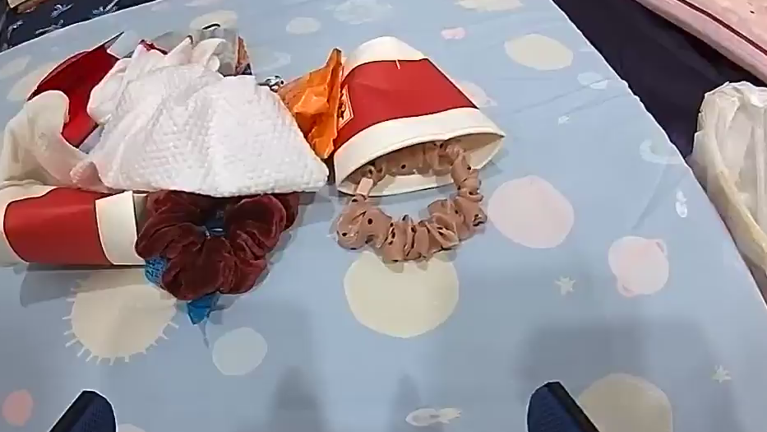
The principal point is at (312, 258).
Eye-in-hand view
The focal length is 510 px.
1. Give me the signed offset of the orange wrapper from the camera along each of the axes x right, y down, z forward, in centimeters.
(0.1, -7.2, 25.5)
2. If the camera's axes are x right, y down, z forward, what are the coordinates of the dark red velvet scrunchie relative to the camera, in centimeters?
(-4.7, 0.3, 22.4)
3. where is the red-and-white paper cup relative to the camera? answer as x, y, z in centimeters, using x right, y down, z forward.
(-12.0, -0.8, 21.7)
